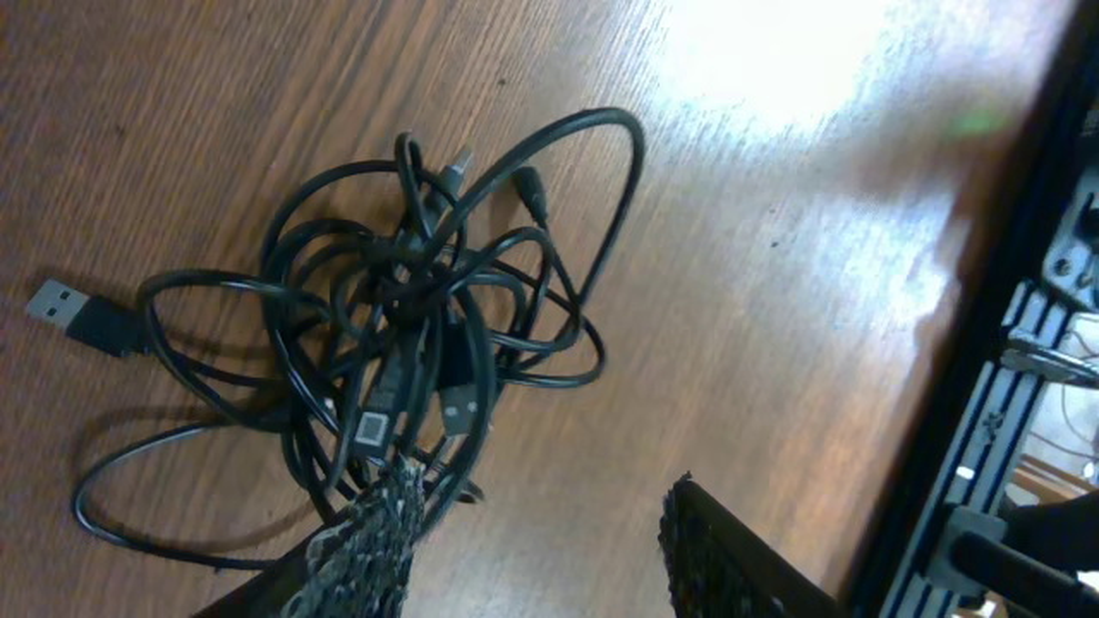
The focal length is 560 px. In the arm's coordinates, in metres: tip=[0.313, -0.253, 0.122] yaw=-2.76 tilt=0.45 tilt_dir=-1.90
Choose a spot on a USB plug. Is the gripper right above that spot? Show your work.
USB plug: at (97, 323)
Where the gripper would land: (488, 418)
Offset right in the image ≈ -0.112 m
Offset up in the image ≈ 0.018 m
Image right, in the arm's axes = (cos(yaw), sin(yaw)) = (cos(-2.76), sin(-2.76)) = (-0.928, -0.372)
Image up, in the arm's axes = (-sin(yaw), cos(yaw)) = (0.372, -0.928)
Move = offset right × image right + offset up × image up = -0.112 × (-0.928, -0.372) + 0.018 × (0.372, -0.928) = (0.111, 0.025) m
New position = tip + move = (0.313, -0.253) + (0.111, 0.025) = (0.424, -0.228) m
Distance to move = √(0.111² + 0.025²) = 0.114 m
Lined up (within 0.02 m)? 0.114 ≥ 0.02, so no
